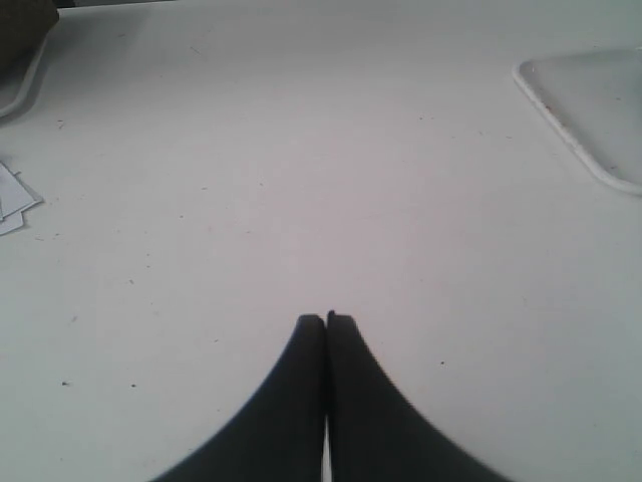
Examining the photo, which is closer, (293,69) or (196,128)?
(196,128)

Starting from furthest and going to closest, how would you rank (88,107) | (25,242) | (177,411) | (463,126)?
(88,107)
(463,126)
(25,242)
(177,411)

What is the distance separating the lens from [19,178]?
39.5 centimetres

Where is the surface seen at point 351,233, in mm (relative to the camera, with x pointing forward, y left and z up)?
(328, -21, -10)

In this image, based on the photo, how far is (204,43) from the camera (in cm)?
55.9

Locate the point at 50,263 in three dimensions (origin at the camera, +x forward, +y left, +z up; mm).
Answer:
(326, 176, -29)

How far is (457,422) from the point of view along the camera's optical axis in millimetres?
235

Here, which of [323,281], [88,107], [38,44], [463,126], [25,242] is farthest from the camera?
[38,44]

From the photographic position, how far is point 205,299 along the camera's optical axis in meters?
0.30

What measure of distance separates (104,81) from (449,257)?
39.5 centimetres

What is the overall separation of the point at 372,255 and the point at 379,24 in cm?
35.7

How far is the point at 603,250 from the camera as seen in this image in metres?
0.30

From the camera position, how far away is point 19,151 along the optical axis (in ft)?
1.39

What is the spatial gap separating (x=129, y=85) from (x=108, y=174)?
0.476 feet

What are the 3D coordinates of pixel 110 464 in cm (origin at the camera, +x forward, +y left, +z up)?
(23.2, 9.7, -11.4)

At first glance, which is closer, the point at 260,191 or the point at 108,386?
the point at 108,386

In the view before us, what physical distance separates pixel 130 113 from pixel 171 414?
303 mm

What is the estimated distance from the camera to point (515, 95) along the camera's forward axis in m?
0.44

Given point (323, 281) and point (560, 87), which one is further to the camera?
point (560, 87)

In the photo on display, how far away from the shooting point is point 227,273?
309 mm

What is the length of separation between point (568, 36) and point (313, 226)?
0.37m

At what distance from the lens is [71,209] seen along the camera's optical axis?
0.36m

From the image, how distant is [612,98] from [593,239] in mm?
179
